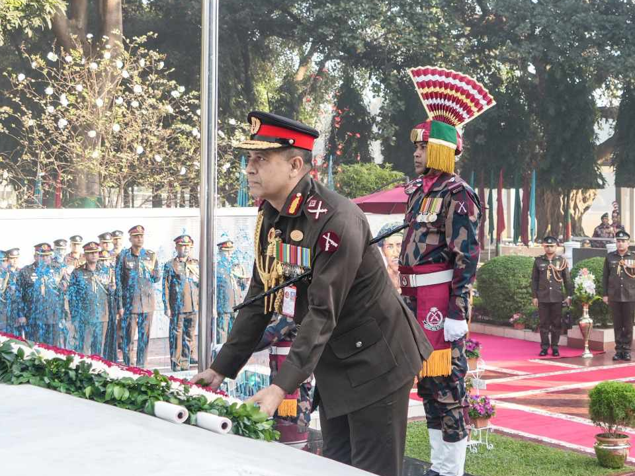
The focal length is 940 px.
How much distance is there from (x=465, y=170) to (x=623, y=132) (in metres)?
4.09

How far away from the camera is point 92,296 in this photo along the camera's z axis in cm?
1036

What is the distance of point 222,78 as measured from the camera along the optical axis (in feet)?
71.2

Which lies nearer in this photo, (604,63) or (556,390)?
(556,390)

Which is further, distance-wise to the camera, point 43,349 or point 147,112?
point 147,112

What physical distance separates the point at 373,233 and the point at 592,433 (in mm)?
5493

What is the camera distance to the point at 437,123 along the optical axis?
17.5 ft

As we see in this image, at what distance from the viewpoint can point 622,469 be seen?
6247 mm

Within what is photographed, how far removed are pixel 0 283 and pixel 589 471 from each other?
6364 mm

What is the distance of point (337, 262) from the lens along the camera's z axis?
2931 millimetres

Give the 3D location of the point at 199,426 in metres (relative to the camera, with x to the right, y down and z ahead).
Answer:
(-0.30, 0.47, 2.35)

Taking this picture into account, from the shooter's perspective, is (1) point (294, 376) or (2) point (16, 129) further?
(2) point (16, 129)

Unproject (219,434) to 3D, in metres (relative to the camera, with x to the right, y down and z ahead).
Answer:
(-0.24, 0.47, 2.27)

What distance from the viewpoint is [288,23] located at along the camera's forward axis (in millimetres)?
22603

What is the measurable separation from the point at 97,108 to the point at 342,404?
12987mm

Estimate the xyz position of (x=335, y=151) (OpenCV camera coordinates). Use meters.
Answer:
(0.45, -2.14, 23.25)

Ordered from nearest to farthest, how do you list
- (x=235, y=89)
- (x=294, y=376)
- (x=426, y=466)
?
(x=294, y=376)
(x=426, y=466)
(x=235, y=89)

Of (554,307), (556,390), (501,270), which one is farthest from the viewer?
(501,270)

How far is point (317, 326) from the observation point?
287 cm

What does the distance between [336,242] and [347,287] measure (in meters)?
0.15

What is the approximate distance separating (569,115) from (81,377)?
2248 centimetres

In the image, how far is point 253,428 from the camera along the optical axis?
2.41m

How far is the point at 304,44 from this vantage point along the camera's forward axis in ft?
75.6
